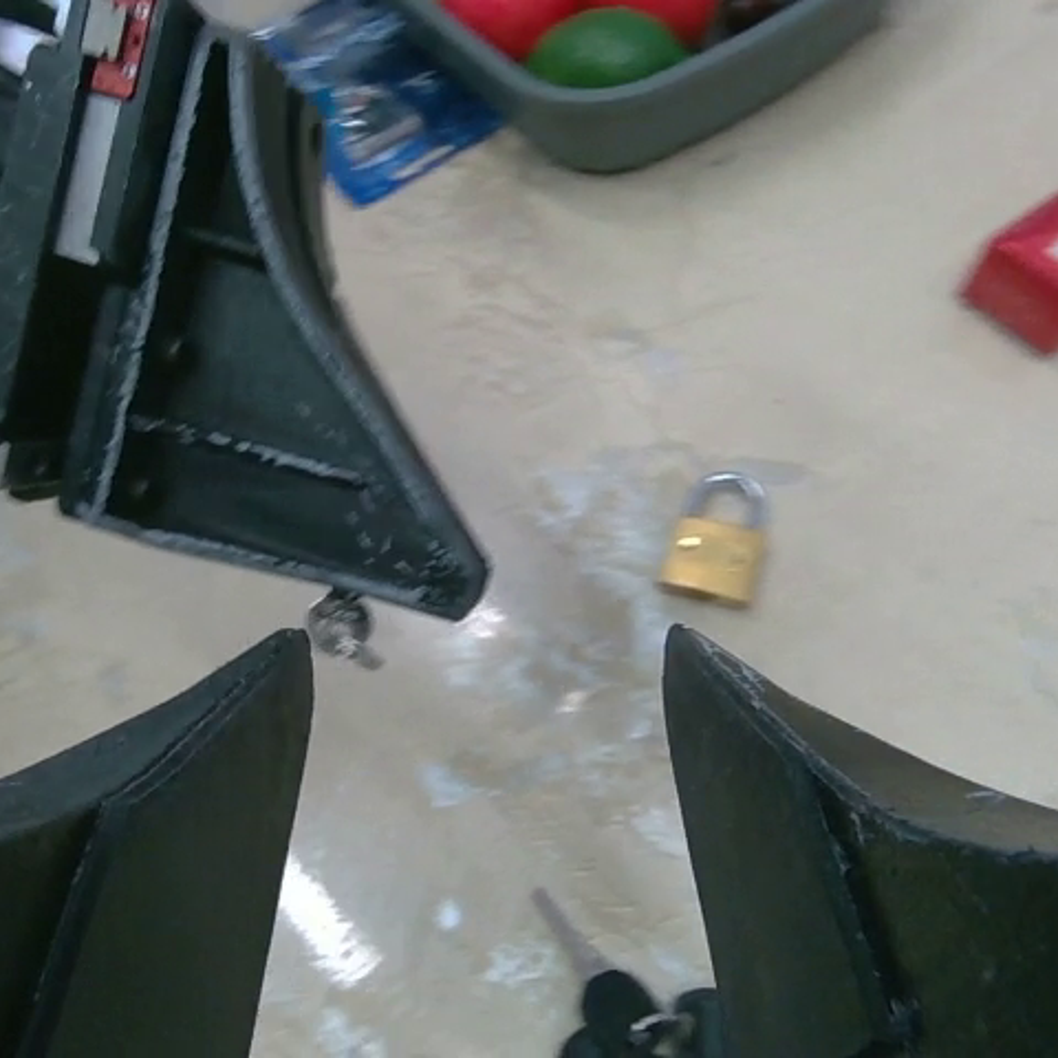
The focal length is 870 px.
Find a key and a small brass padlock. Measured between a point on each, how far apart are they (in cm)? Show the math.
Key: at (642, 1015), depth ≈ 28.6 cm
Small brass padlock: at (713, 549), depth ≈ 34.8 cm
Gap across the image ≈ 15.9 cm
Depth gap = 34.8 − 28.6 = 6.2 cm
Total distance = √(gap across the image² + depth gap²) = √(15.9² + 6.2²) = 17.1 cm
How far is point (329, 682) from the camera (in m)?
0.367
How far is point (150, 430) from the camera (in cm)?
17.2
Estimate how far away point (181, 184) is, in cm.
16.1
